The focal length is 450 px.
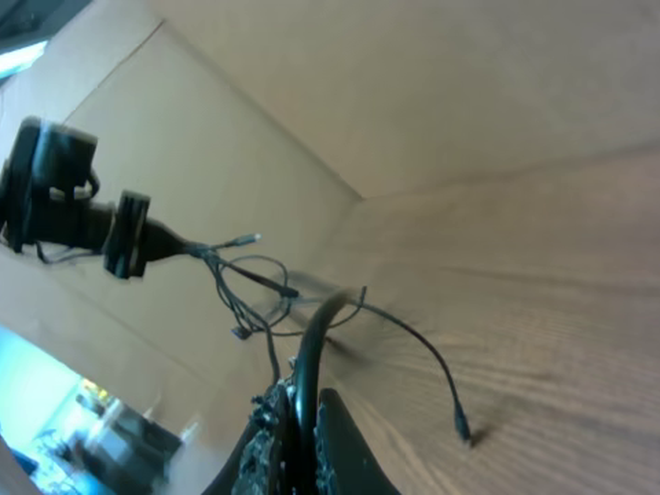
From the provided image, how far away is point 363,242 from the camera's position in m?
0.942

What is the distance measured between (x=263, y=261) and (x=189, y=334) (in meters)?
0.259

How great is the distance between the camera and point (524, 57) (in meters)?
0.445

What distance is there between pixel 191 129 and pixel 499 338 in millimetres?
926

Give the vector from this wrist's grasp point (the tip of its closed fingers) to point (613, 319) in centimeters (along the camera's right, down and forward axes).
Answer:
(22.7, 2.2, 26.2)

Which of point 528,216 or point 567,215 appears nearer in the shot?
point 567,215

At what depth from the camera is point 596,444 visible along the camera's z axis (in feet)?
1.010

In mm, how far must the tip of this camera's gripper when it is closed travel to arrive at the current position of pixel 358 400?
509

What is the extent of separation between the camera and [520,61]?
454mm

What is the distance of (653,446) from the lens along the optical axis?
281mm

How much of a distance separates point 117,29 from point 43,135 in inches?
30.77

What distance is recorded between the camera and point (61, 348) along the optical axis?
0.991m

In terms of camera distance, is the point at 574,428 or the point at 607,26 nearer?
the point at 574,428

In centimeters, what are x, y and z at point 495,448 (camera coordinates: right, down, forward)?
(13.5, 16.5, 36.8)

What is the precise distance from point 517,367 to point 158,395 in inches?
35.37

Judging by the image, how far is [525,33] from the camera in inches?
16.59

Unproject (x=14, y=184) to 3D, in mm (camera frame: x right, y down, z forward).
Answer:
(-321, -63, 439)

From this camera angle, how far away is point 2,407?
9.257 feet

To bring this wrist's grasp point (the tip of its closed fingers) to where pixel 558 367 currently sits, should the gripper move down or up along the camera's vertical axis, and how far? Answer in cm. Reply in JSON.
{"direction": "down", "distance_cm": 6.4}

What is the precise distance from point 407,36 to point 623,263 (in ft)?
1.096

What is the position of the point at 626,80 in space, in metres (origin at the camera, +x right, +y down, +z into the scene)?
(0.260, -0.147, 0.398)

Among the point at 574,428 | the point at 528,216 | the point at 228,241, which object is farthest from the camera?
the point at 228,241

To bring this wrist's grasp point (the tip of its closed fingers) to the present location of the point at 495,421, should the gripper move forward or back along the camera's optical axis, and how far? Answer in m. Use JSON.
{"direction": "forward", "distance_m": 0.291}

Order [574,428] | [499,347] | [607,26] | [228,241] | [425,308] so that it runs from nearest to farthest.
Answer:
[574,428]
[607,26]
[499,347]
[425,308]
[228,241]

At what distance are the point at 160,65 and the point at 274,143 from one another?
338 mm

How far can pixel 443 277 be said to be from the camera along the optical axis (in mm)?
604
